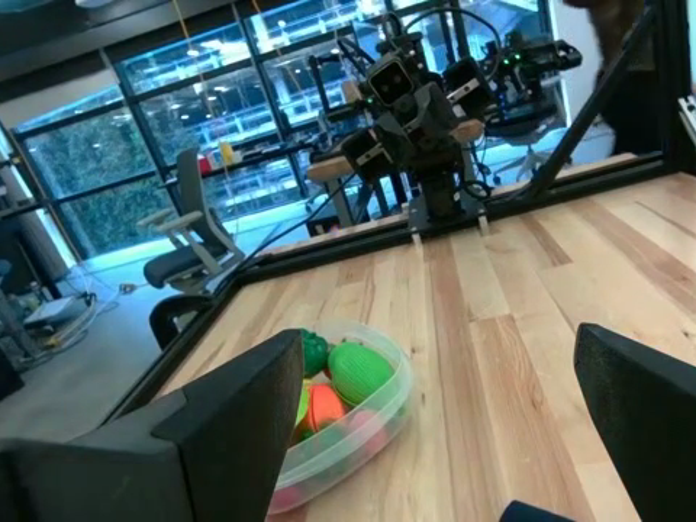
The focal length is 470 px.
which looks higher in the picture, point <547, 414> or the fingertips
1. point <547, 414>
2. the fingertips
2. the fingertips
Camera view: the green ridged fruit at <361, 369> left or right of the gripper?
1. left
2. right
1. left
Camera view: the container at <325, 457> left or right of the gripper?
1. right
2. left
2. left
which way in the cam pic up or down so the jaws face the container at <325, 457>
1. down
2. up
1. down
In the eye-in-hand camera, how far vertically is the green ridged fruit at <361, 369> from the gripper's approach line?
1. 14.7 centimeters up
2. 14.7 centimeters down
2. 14.7 centimeters down
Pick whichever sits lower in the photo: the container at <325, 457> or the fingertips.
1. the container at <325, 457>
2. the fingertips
1. the container at <325, 457>
